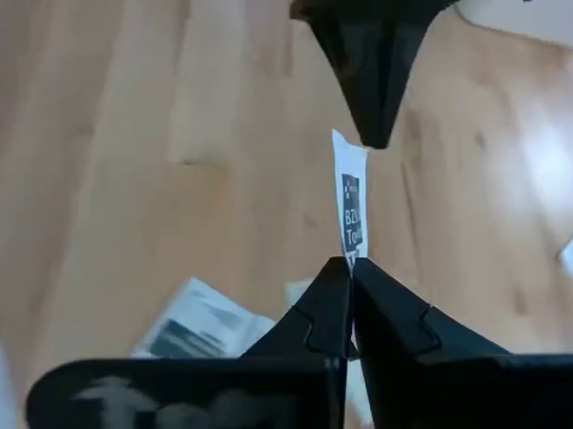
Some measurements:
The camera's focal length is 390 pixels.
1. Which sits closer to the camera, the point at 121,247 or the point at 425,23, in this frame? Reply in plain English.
The point at 425,23.
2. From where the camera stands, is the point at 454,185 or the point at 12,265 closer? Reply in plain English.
The point at 12,265 sits closer.
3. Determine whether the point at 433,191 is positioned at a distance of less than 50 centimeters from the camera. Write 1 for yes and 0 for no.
1
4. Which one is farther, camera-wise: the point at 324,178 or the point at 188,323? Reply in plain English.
The point at 324,178, by depth.
